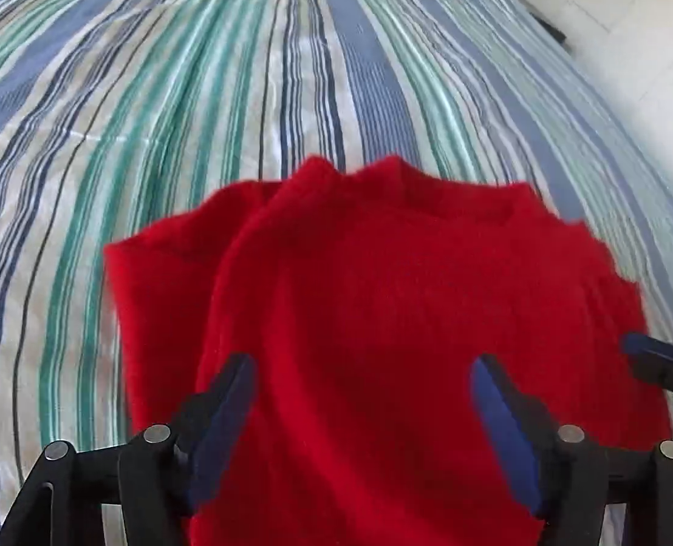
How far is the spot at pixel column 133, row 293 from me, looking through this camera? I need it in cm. 14.5 centimetres
